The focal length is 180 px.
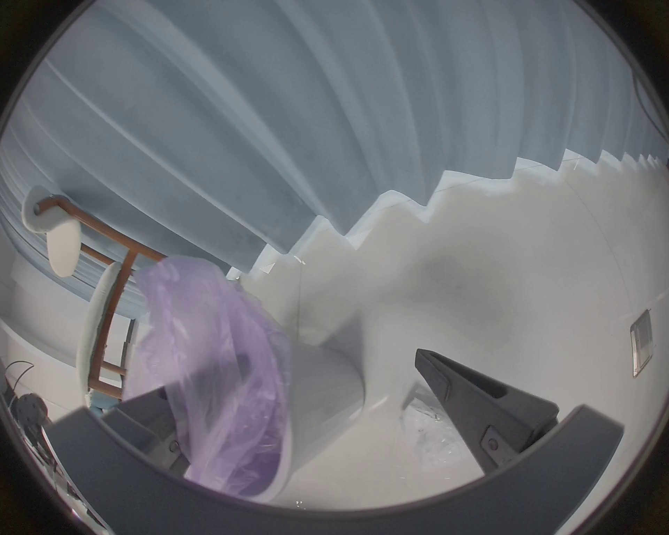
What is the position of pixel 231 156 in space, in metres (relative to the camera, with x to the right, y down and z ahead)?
(-0.204, -0.223, 0.295)

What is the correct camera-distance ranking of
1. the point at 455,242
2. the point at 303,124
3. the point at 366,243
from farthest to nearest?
1. the point at 366,243
2. the point at 455,242
3. the point at 303,124

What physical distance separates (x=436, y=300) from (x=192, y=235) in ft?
1.964

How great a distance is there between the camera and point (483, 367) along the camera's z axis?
0.211 metres

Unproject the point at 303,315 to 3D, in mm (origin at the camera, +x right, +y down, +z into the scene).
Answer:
(-76, 120, 443)

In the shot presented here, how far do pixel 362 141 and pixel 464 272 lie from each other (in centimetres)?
32.3

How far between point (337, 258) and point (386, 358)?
258mm

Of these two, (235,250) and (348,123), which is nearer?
(348,123)

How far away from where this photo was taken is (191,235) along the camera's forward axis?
0.408 metres

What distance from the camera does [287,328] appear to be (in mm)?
457

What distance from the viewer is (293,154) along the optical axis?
26.8 cm

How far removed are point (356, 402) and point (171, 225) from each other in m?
0.578

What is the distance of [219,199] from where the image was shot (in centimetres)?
32.3

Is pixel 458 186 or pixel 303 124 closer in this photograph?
pixel 303 124

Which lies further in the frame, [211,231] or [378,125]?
[211,231]

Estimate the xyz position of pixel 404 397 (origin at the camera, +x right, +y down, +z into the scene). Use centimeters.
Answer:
(12.0, 22.0, 25.4)

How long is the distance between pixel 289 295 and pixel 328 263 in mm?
147

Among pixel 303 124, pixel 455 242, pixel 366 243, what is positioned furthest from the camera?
pixel 366 243

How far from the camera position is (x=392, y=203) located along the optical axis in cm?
43.2

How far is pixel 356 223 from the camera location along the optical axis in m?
0.469

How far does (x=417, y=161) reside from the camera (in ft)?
0.961

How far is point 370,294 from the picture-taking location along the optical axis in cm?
37.0

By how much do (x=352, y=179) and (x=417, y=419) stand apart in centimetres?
45.3
